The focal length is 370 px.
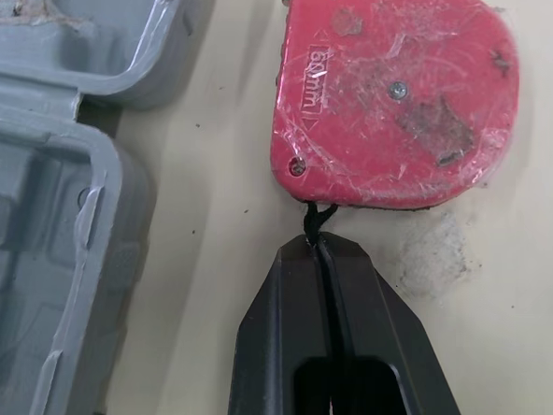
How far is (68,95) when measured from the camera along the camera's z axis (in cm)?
9.9

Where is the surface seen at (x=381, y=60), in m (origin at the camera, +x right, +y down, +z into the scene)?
(0.025, -0.035, 0.088)

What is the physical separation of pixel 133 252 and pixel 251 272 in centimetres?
3.2

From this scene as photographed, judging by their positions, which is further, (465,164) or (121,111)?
(121,111)

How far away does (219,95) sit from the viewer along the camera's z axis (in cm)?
11.1

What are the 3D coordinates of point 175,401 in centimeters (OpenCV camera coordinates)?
(-2.8, 5.3, 9.9)

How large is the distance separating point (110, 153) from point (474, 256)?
96 mm

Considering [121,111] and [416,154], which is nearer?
[416,154]

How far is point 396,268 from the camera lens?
3.88 inches

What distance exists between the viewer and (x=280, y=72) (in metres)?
0.091

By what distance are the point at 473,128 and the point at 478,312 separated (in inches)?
1.86

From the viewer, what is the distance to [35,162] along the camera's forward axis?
105mm

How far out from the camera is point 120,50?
11.0 centimetres

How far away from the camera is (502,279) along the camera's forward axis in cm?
9.5

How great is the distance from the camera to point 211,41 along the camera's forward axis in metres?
0.113

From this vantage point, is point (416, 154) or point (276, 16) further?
point (276, 16)

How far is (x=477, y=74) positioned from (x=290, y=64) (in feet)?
0.144

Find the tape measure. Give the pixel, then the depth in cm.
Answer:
(398,100), 8.7 cm
